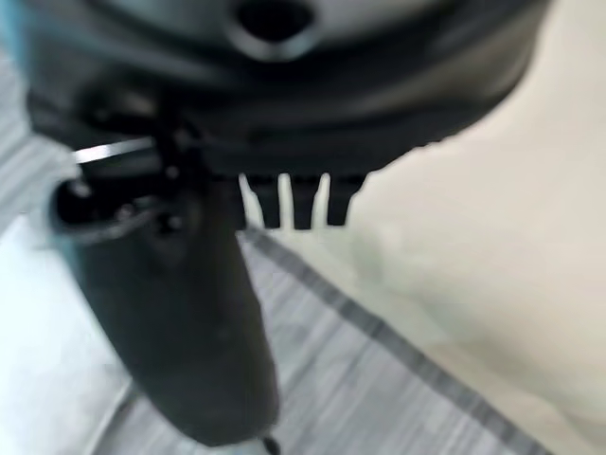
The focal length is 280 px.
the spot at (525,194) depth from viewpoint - 18.5 centimetres
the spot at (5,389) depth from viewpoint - 44.0 centimetres
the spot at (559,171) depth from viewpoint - 18.0 centimetres
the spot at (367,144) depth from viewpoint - 5.9 centimetres
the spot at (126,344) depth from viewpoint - 7.4 centimetres
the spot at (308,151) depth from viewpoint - 6.1 centimetres
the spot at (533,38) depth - 5.1 centimetres
